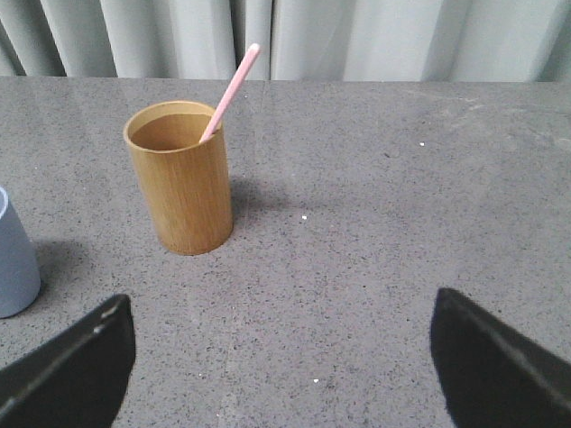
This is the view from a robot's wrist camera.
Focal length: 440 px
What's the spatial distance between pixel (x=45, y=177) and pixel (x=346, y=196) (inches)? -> 14.0 inches.
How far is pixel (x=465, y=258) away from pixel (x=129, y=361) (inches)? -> 15.4 inches.
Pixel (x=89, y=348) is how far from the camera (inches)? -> 3.6 inches.
